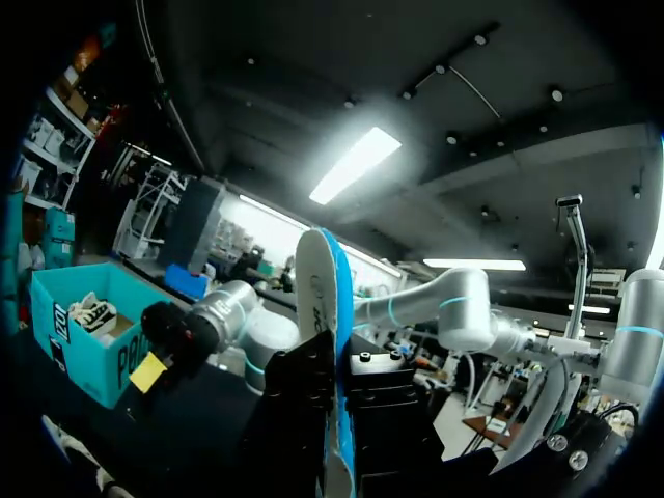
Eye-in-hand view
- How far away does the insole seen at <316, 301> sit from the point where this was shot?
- 12 centimeters.
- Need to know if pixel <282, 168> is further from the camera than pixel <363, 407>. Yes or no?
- yes
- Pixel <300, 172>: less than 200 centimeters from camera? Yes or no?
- no
